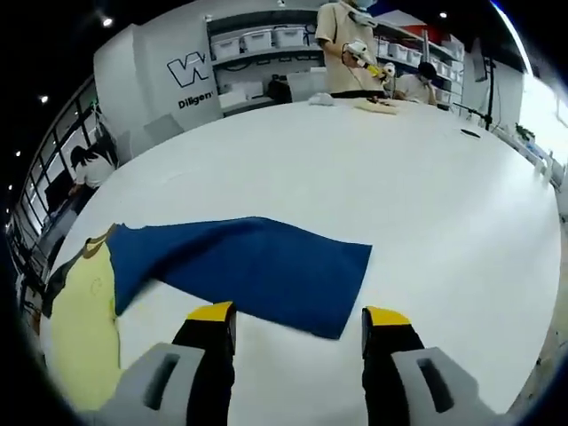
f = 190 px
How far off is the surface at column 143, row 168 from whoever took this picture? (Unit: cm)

50.0 cm

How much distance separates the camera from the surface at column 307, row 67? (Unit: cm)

193.3 cm

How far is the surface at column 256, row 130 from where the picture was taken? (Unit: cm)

49.7 cm

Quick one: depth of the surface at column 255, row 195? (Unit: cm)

25.2 cm

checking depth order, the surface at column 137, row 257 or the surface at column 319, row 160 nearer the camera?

the surface at column 137, row 257

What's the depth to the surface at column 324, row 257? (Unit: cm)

16.5 cm

